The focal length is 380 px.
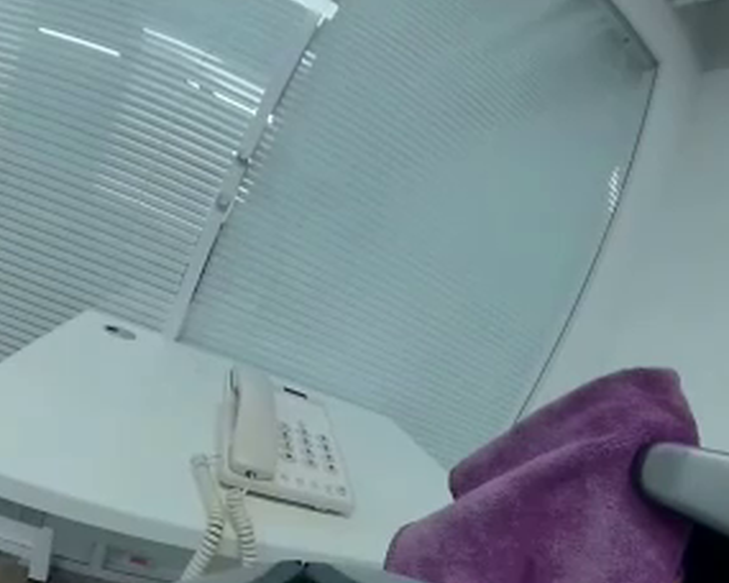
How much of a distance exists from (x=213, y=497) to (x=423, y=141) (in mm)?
916

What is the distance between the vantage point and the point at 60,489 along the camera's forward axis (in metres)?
0.213

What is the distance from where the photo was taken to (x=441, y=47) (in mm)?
953

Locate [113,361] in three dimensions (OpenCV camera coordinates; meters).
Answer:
(-0.390, 0.098, 0.520)

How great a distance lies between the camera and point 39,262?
26.06 inches

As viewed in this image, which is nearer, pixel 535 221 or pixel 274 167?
pixel 274 167

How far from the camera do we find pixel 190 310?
815 millimetres

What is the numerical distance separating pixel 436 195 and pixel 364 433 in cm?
61.0

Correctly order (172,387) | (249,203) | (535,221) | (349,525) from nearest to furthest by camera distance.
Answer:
1. (349,525)
2. (172,387)
3. (249,203)
4. (535,221)

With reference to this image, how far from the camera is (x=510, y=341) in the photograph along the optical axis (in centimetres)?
114.8

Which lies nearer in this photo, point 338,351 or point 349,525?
point 349,525

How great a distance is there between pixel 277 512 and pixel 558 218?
114.9cm

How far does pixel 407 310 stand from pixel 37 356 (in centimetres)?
81.8

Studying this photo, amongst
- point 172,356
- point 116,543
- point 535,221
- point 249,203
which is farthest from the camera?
point 535,221

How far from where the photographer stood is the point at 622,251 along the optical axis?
46.81 inches

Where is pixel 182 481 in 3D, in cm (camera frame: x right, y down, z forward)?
(-17.2, 17.9, 31.1)

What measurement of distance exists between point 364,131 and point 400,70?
0.188m

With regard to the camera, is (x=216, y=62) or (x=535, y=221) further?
(x=535, y=221)

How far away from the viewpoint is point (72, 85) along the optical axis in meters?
0.650

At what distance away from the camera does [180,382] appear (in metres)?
0.570

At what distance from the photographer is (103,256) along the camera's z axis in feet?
2.354

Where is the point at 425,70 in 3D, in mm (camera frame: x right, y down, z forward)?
(160, -555, 945)

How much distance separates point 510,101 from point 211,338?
100.9cm
